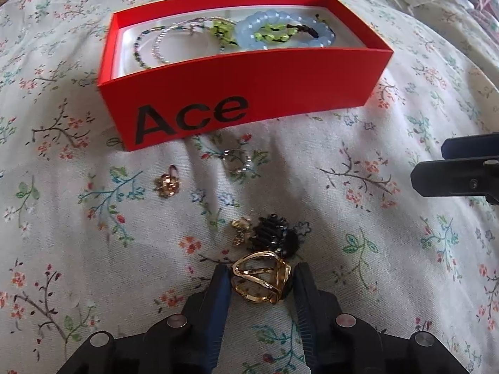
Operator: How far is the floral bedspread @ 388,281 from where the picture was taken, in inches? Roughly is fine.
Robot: 5 inches
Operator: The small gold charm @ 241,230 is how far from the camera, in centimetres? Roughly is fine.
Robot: 14 centimetres
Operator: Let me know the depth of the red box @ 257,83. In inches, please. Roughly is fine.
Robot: 5 inches
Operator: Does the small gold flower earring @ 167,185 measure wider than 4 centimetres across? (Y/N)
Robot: N
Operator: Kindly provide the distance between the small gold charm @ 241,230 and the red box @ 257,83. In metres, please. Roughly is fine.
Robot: 0.08 metres
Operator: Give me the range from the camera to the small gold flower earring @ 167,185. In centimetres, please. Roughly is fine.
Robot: 14 centimetres
